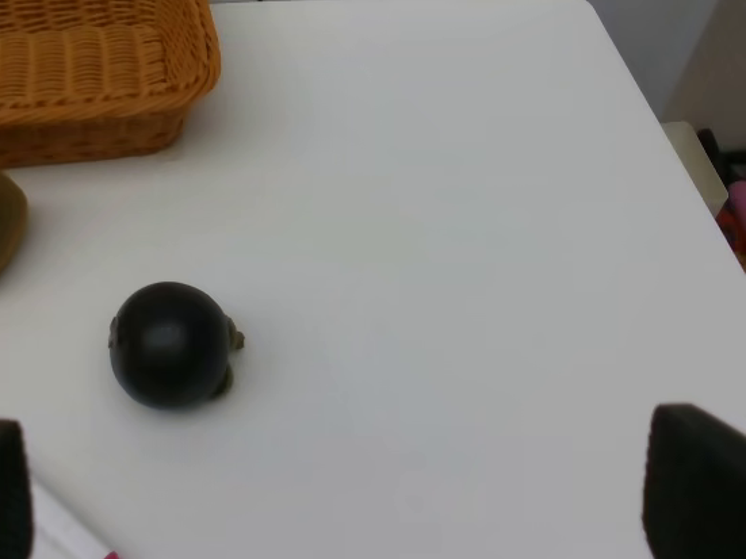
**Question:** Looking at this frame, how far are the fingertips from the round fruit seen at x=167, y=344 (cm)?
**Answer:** 27.6 cm.

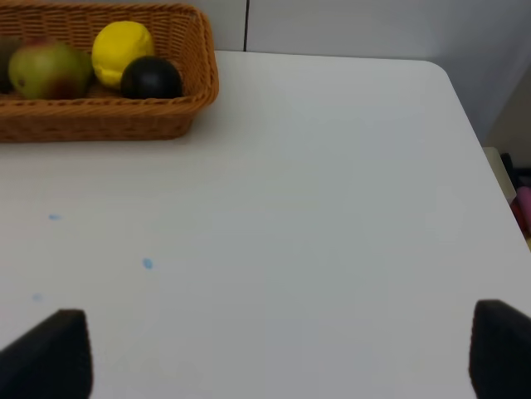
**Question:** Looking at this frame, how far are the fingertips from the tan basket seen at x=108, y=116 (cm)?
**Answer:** 40.8 cm.

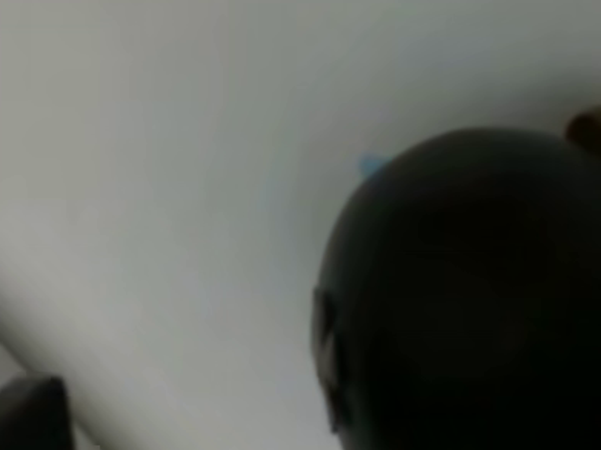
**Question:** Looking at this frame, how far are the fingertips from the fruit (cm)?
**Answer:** 1.7 cm.

